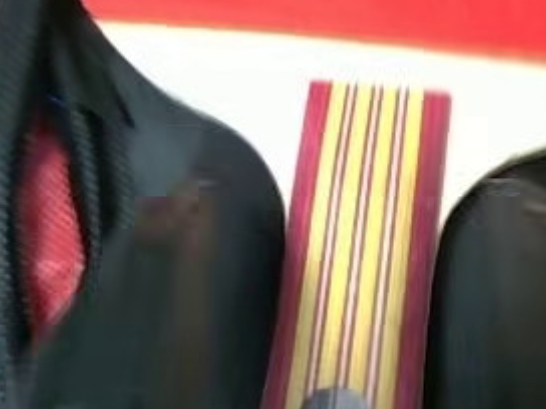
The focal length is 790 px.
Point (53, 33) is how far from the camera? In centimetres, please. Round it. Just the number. 15
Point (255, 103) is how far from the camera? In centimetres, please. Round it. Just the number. 14
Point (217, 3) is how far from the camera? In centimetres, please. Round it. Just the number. 15
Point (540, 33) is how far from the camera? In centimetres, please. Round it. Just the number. 14
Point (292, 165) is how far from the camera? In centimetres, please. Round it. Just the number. 13
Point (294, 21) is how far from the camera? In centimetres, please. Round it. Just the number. 15
